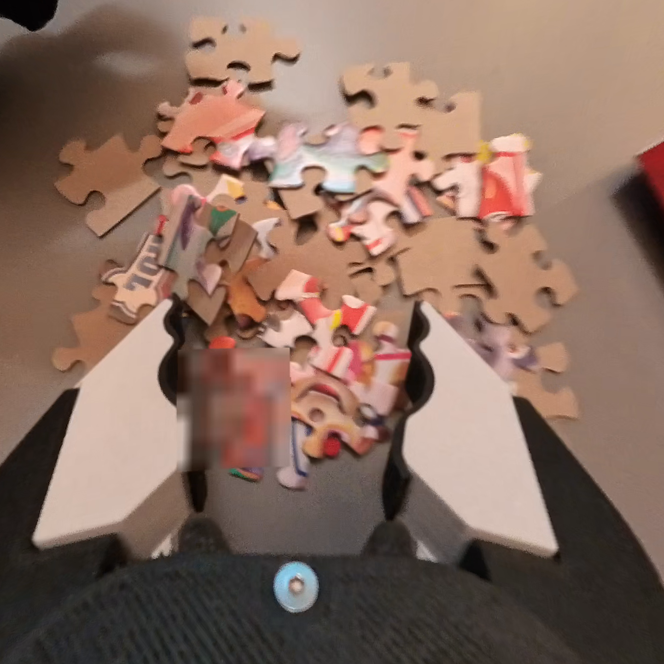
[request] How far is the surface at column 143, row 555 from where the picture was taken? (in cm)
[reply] About 6.2 cm
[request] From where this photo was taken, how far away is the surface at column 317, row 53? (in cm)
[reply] About 18.1 cm
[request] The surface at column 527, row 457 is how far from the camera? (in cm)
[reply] About 7.6 cm
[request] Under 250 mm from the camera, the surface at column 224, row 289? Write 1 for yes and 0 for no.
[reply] 1
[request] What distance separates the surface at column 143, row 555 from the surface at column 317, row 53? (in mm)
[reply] About 213 mm
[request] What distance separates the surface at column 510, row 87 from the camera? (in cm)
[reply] About 19.0 cm
